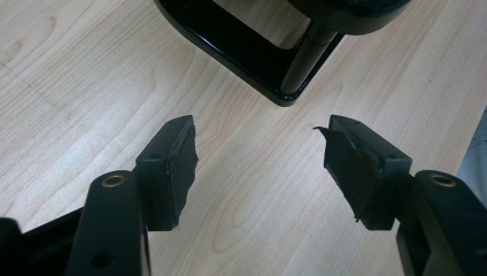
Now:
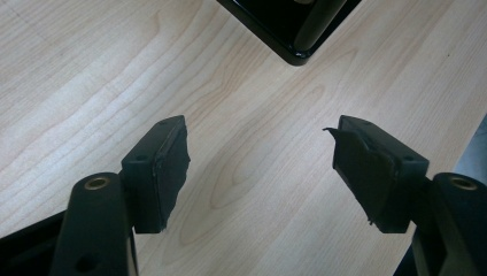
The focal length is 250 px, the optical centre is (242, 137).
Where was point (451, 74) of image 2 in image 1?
[435, 99]
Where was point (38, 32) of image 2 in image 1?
[47, 100]
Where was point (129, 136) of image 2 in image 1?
hidden
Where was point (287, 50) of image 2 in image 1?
[275, 93]
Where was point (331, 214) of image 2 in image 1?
[330, 248]
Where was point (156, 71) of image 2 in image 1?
[155, 125]
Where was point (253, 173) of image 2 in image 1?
[251, 214]
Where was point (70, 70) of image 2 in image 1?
[77, 132]
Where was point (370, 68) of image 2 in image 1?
[356, 101]
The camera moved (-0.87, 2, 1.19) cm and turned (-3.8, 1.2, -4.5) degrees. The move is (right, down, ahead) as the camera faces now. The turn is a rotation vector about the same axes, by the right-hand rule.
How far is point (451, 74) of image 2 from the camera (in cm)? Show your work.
In image 1: (435, 99)
Lens distortion: small
Corrected for the turn = (435, 99) rotated by (3.8, -1.2, 4.5) degrees = (432, 98)
Shift in y = 98 - 74 = 24 px
Pixels from centre = 98 - 137 = -39 px
Depth = (focal length * move down - pixels from centre * move ahead) / shift = (250 * 2 - (-39) * 1.19) / 24 = (500 - (-46.41)) / 24 = 546.41 / 24 = 22.8 cm
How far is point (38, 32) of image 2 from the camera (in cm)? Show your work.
In image 1: (47, 100)
Lens distortion: small
Corrected for the turn = (47, 100) rotated by (3.8, -1.2, 4.5) degrees = (40, 66)
Shift in y = 66 - 32 = 34 px
Pixels from centre = 66 - 137 = -71 px
Depth = (focal length * move down - pixels from centre * move ahead) / shift = (250 * 2 - (-71) * 1.19) / 34 = (500 - (-84.49)) / 34 = 584.49 / 34 = 17.2 cm
